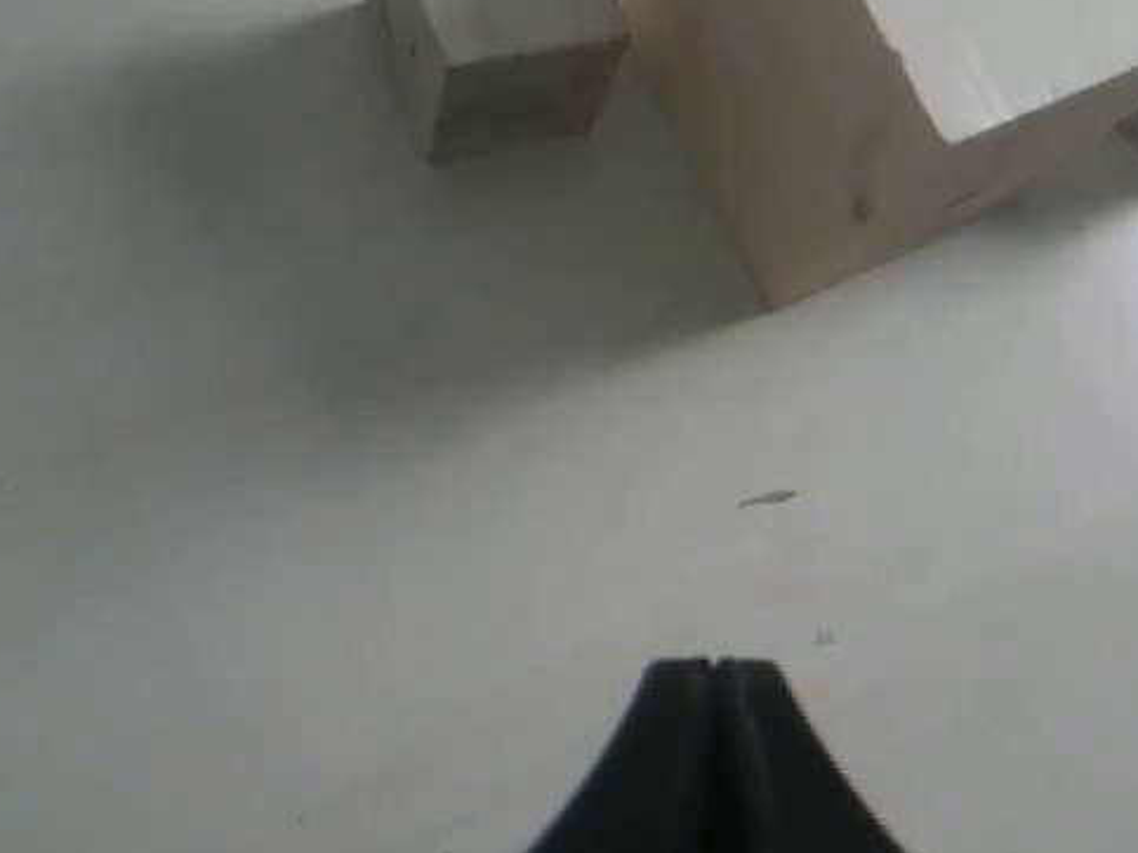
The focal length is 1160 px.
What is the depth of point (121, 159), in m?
0.229
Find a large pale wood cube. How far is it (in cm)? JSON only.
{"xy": [865, 83], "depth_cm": 20.4}
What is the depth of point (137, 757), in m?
0.204
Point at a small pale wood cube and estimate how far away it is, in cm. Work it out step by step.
Pixel: (498, 17)
Edge pixels: (390, 47), (619, 1)
Apparent size = √((619 - 390)² + (47 - 1)²) = 234 px
Actual size ≈ 4.8 cm
Depth = focal length × actual size / apparent size = 1160 × 4.8 / 234 = 23.8 cm
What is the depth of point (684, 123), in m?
0.264
